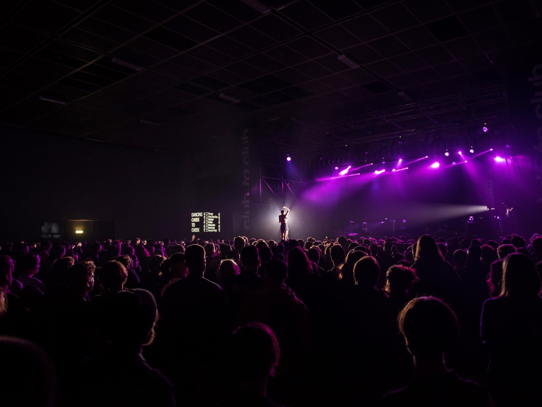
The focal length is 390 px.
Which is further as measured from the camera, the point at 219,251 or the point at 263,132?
the point at 263,132

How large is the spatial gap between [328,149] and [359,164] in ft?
9.03

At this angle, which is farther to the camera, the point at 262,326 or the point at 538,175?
the point at 538,175

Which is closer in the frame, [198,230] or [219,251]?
[219,251]

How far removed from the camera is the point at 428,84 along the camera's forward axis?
1087 cm

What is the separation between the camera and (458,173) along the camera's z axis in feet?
65.6

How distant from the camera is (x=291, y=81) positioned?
10370 mm

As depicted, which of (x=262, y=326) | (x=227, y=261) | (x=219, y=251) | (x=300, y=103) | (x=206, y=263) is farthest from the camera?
(x=300, y=103)

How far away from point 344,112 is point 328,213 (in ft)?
35.1

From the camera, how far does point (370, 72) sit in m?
9.93

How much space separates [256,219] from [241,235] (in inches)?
58.8

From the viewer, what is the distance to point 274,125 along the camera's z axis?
14.6m

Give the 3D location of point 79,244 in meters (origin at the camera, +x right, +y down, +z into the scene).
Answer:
(-5.71, 1.23, 11.40)

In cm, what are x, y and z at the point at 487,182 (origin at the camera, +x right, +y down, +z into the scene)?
(1005, -99, 1830)

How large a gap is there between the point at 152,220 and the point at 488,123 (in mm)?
15265

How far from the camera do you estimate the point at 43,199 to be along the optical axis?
50.3ft

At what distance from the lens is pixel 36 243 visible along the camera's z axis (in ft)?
38.3

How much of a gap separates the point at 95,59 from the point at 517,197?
1032 centimetres

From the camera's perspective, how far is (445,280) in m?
4.05

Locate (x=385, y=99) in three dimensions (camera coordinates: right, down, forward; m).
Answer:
(3.50, -3.20, 12.03)

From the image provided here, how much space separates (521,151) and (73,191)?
15915 mm

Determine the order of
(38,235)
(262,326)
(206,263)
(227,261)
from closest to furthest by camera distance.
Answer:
(262,326), (227,261), (206,263), (38,235)

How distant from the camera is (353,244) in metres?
7.30
